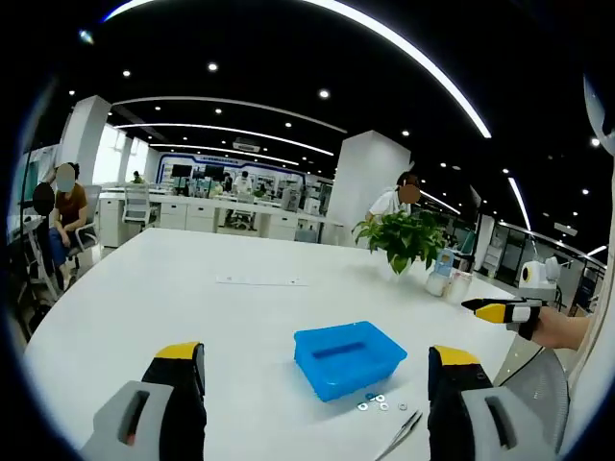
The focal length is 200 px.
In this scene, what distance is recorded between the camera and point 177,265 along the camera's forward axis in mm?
524

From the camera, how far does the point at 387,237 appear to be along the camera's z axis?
2.558 ft

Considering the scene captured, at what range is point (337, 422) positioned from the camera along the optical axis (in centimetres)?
19.6

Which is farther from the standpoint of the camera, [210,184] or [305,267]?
[210,184]

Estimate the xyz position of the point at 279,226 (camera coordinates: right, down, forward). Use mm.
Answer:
(-545, -308, 2720)

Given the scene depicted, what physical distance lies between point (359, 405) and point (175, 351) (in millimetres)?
273

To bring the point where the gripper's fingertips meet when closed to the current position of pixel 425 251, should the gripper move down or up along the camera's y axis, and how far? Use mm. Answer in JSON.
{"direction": "up", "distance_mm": 49}

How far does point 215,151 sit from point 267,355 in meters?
6.133

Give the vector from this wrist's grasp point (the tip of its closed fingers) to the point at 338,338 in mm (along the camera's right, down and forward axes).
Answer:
(33, 110, 238)

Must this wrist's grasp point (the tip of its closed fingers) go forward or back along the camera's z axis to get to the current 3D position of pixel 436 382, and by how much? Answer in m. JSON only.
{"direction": "back", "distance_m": 0.048}

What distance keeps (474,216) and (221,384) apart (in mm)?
2385

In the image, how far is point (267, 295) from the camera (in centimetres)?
51.2

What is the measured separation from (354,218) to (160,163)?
6.047 metres

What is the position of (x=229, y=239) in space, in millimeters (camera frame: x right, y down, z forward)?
(-449, -45, 941)

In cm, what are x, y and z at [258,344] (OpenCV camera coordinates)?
(-11.0, 17.3, 32.5)

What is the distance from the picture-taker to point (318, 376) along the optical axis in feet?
0.766

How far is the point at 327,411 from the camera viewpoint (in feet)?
0.701

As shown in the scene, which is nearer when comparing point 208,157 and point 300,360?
point 300,360

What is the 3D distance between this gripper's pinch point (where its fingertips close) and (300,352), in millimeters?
200

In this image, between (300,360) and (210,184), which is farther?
(210,184)

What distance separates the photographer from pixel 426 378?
28.9 centimetres

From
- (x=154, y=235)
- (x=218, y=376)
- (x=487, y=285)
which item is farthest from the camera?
(x=487, y=285)

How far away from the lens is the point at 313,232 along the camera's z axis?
3.877 metres

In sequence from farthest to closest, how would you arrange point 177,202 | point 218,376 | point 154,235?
point 177,202, point 154,235, point 218,376

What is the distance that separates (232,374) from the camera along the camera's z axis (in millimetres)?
240

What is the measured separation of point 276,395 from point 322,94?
3192mm

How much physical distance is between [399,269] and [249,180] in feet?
17.319
